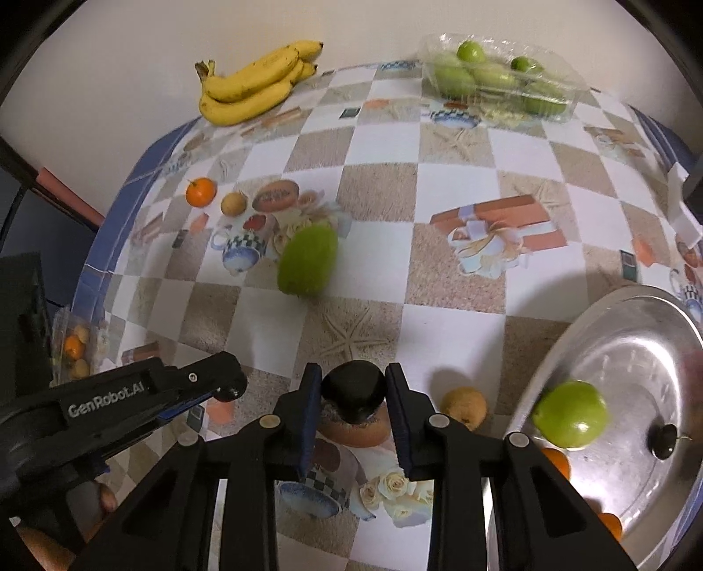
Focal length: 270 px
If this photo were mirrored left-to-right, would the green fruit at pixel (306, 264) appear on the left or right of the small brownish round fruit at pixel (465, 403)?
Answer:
right
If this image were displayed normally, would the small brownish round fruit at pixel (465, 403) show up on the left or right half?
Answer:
right
